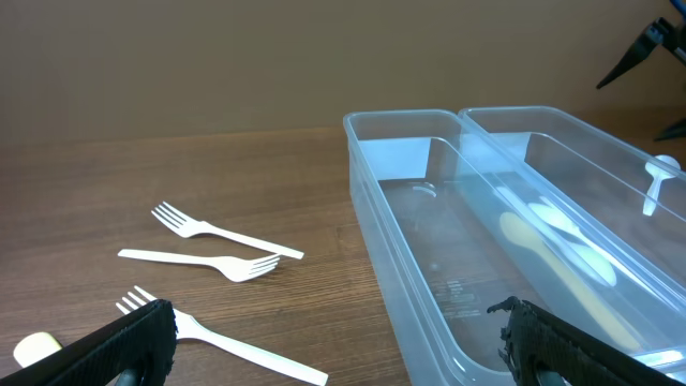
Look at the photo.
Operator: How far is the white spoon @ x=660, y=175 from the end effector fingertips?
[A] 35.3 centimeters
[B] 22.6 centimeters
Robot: A
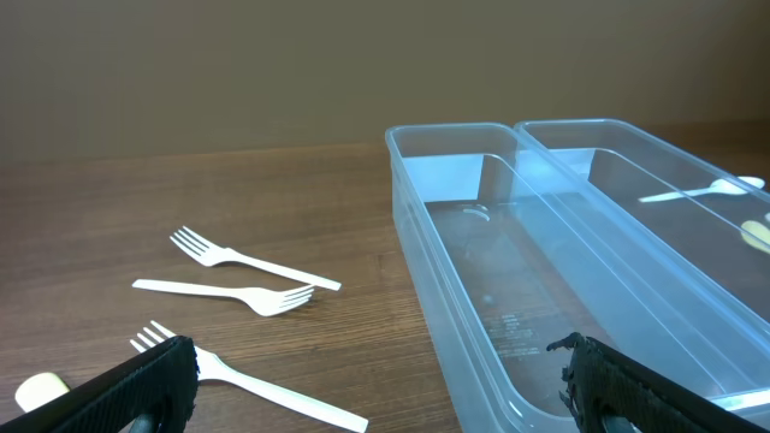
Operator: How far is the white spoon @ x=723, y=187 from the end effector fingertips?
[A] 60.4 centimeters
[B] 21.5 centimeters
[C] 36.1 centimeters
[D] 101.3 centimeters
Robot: C
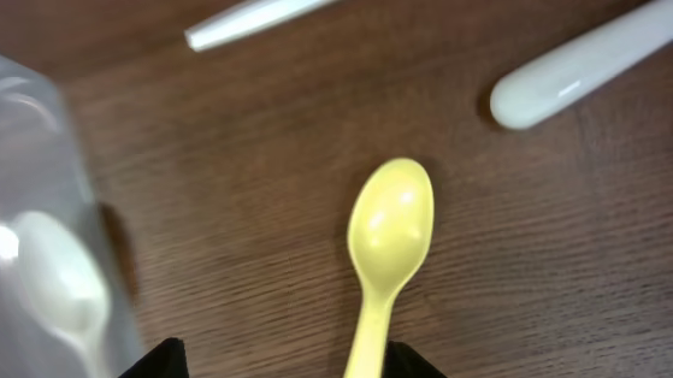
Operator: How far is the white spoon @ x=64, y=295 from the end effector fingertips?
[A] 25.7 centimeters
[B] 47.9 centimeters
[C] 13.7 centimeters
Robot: C
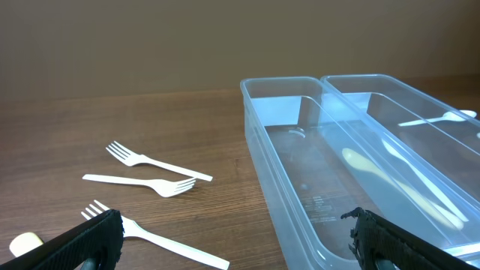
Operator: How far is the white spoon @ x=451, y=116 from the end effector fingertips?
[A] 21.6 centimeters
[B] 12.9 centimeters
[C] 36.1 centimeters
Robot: C
